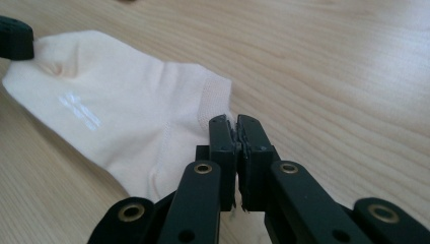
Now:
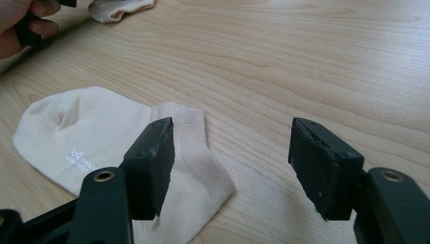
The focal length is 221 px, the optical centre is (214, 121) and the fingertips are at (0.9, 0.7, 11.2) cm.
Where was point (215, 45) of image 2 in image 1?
[234, 30]
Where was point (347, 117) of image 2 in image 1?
[356, 115]
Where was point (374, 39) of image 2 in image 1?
[388, 44]
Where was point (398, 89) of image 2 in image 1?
[403, 94]
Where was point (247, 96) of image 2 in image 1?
[265, 84]
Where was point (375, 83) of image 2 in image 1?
[384, 86]
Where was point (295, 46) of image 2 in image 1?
[313, 41]
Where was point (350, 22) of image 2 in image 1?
[367, 25]
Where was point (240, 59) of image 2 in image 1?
[259, 47]
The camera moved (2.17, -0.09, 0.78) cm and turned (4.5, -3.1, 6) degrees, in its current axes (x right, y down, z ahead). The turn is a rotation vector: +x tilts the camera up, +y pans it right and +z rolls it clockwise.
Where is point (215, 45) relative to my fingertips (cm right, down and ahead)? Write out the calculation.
Match in image 1: (234, 30)
Lens distortion: small
With the camera's turn undone = (234, 30) rotated by (-4.5, 3.1, -6) degrees = (237, 47)
Parallax in x = 237 - 215 = 22 px
Pixels from centre = 237 - 214 = 23 px
Depth = (focal length * move right - pixels from centre * move ahead) / parallax = (221 * 2.17 - 23 * 0.78) / 22 = (479.57 - 17.94) / 22 = 461.63 / 22 = 21.0 cm
Right of the camera = (x - centre x) * depth / focal length = (215 - 214) * 21.0 / 221 = 0.1 cm
Down from the camera = (y - centre y) * depth / focal length = (45 - 121) * 21.0 / 221 = -7.2 cm
Offset = (right, down, depth) - fingertips = (0.1, -7.2, 21.0) - (0.9, 0.7, 11.2) = (-0.8, -7.9, 9.8) cm
Between the fingers? no
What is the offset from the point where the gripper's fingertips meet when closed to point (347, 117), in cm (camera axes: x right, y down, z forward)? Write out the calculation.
Match in image 1: (356, 115)
Lens distortion: small
With the camera's turn undone = (356, 115) rotated by (-4.5, 3.1, -6) degrees = (373, 116)
Parallax in x = 373 - 347 = 26 px
Pixels from centre = 373 - 214 = 159 px
Depth = (focal length * move right - pixels from centre * move ahead) / parallax = (221 * 2.17 - 159 * 0.78) / 26 = (479.57 - 124.02) / 26 = 355.55 / 26 = 13.7 cm
Right of the camera = (x - centre x) * depth / focal length = (347 - 214) * 13.7 / 221 = 8.2 cm
Down from the camera = (y - centre y) * depth / focal length = (117 - 121) * 13.7 / 221 = -0.2 cm
Offset = (right, down, depth) - fingertips = (8.2, -0.2, 13.7) - (0.9, 0.7, 11.2) = (7.3, -0.9, 2.5) cm
Between the fingers? no
